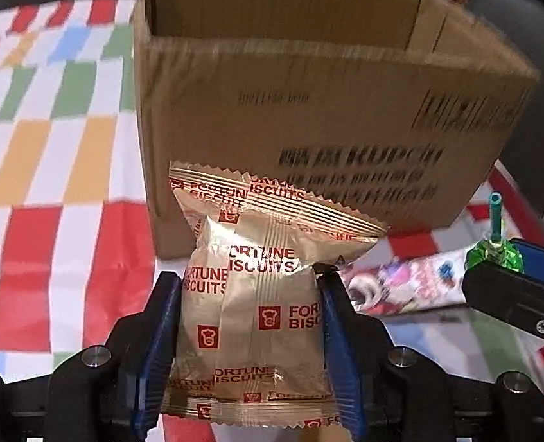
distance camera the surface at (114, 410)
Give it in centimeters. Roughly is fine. 7
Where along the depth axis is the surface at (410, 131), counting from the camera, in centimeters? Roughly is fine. 20
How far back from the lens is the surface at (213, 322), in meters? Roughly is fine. 0.10
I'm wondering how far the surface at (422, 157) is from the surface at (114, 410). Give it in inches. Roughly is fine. 8
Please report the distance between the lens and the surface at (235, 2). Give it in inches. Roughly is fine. 10
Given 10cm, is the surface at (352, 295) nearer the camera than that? no
